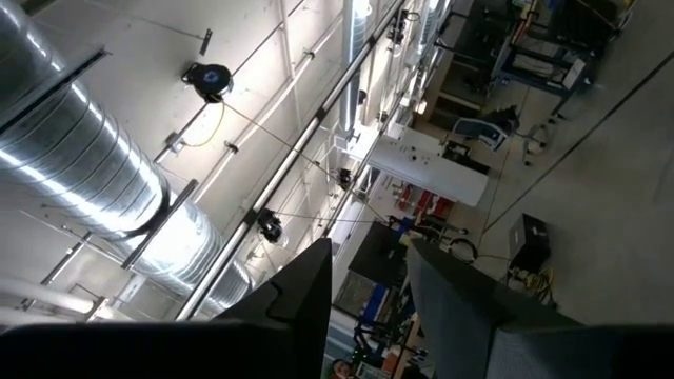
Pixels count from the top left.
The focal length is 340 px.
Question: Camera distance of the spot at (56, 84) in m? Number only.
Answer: 1.29

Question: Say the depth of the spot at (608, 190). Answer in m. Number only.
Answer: 2.43

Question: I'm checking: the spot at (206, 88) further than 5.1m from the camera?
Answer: no

